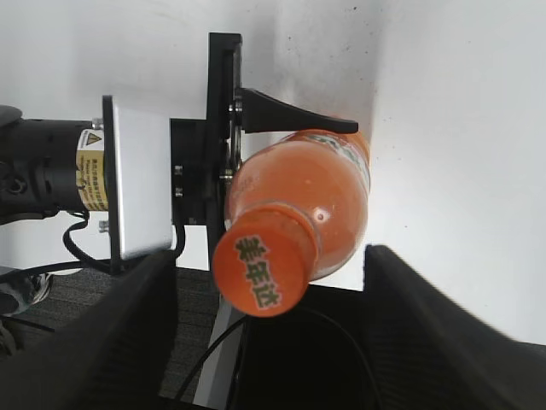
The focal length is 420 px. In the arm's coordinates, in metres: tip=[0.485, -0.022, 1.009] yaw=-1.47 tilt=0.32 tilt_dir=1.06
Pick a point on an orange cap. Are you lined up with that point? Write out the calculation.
Orange cap: pixel (264, 260)
Spot straight below the gripper: (273, 272)
Error right in the image ≈ -0.004 m
Error up in the image ≈ 0.003 m
Image right, in the arm's axes = (cos(yaw), sin(yaw)) = (cos(-1.47), sin(-1.47)) = (0.101, -0.995)
Image up, in the arm's axes = (-sin(yaw), cos(yaw)) = (0.995, 0.101)
Move = error right · image right + error up · image up = -0.004 · (0.101, -0.995) + 0.003 · (0.995, 0.101) = (0.003, 0.004) m
New position = tip + move = (0.485, -0.022) + (0.003, 0.004) = (0.488, -0.018) m
Distance to move = √(0.003² + 0.004²) = 0.005 m
Lined up (within 0.02 m)? 0.005 < 0.02, so yes
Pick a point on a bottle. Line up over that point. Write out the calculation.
Bottle: pixel (296, 201)
Spot straight below the gripper: (273, 272)
Error right in the image ≈ 0.000 m
Error up in the image ≈ 0.014 m
Image right, in the arm's axes = (cos(yaw), sin(yaw)) = (cos(-1.47), sin(-1.47)) = (0.101, -0.995)
Image up, in the arm's axes = (-sin(yaw), cos(yaw)) = (0.995, 0.101)
Move = error right · image right + error up · image up = 0.000 · (0.101, -0.995) + 0.014 · (0.995, 0.101) = (0.014, 0.001) m
New position = tip + move = (0.485, -0.022) + (0.014, 0.001) = (0.499, -0.021) m
Distance to move = √(0.014² + 0.001²) = 0.014 m
Lined up before moving (within 0.02 m)? 0.014 < 0.02, so yes
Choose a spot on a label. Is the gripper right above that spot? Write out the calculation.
Label: pixel (90, 154)
Spot straight below the gripper: (273, 272)
Error right in the image ≈ -0.136 m
Error up in the image ≈ 0.015 m
Image right, in the arm's axes = (cos(yaw), sin(yaw)) = (cos(-1.47), sin(-1.47)) = (0.101, -0.995)
Image up, in the arm's axes = (-sin(yaw), cos(yaw)) = (0.995, 0.101)
Move = error right · image right + error up · image up = -0.136 · (0.101, -0.995) + 0.015 · (0.995, 0.101) = (0.001, 0.137) m
New position = tip + move = (0.485, -0.022) + (0.001, 0.137) = (0.486, 0.115) m
Distance to move = √(0.001² + 0.137²) = 0.137 m
Lined up (within 0.02 m)? 0.137 ≥ 0.02, so no
